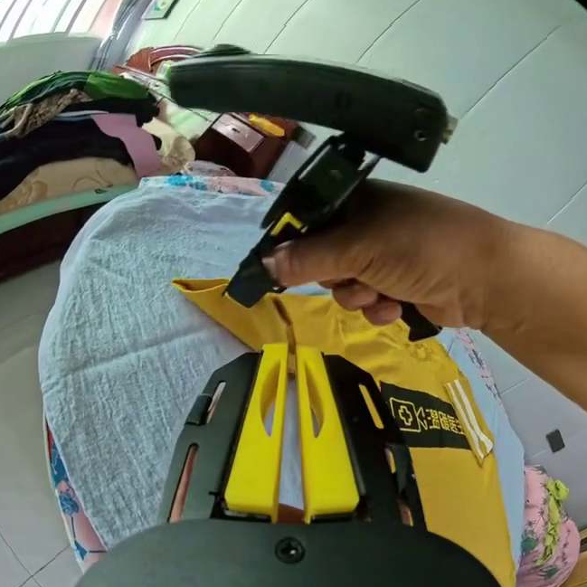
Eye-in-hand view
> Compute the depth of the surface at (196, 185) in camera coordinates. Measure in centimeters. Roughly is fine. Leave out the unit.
54
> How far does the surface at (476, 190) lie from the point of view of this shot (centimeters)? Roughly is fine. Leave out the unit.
97
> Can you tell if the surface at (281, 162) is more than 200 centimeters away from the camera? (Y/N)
N
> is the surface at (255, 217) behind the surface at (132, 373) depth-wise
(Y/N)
Y
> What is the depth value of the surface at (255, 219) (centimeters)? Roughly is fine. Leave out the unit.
55
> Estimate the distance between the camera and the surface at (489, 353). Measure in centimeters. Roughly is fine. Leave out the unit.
106
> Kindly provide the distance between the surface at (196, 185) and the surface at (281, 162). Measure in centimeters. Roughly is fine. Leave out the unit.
106
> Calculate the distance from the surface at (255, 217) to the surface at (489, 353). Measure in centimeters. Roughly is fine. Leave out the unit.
128
